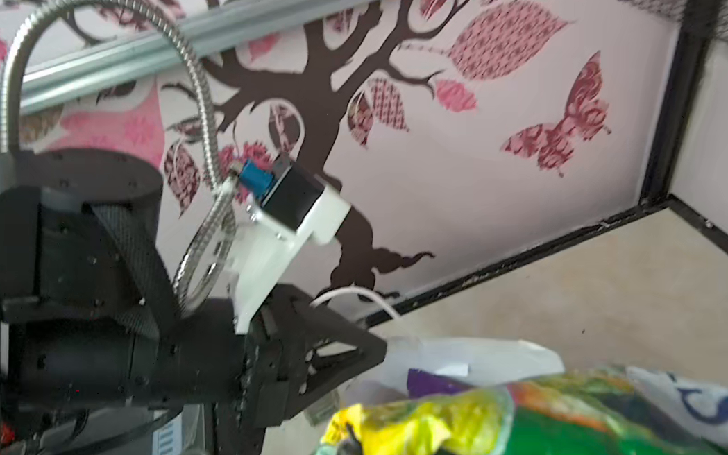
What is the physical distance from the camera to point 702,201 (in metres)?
0.733

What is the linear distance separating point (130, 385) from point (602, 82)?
667 mm

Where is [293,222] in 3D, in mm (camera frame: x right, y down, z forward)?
(-39, -4, 261)

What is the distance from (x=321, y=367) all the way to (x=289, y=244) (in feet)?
0.319

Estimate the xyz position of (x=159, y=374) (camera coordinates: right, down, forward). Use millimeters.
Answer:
(-107, 71, 249)

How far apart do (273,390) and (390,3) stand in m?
0.401

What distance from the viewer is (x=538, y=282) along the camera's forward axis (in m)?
0.701

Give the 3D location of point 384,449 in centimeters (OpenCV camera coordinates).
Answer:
(0.4, 3.7, 8.5)

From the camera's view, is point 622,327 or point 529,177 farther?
point 529,177

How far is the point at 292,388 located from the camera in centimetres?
27.4

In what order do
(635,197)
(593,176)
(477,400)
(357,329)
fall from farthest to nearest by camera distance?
(635,197), (593,176), (357,329), (477,400)

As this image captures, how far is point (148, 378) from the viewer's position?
0.808ft

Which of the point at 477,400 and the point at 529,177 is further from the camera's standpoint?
the point at 529,177

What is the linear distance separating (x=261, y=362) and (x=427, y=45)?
1.368 ft

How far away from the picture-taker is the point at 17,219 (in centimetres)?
19.3

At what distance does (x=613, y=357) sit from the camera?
603 millimetres

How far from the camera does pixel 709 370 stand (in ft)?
1.875

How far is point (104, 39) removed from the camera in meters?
0.439

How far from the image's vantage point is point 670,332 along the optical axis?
2.003 ft

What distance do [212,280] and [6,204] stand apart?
10.5 centimetres

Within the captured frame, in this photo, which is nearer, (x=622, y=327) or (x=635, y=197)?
(x=622, y=327)

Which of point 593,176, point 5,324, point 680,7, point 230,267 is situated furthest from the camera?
point 593,176

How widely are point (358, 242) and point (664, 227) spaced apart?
0.479 meters
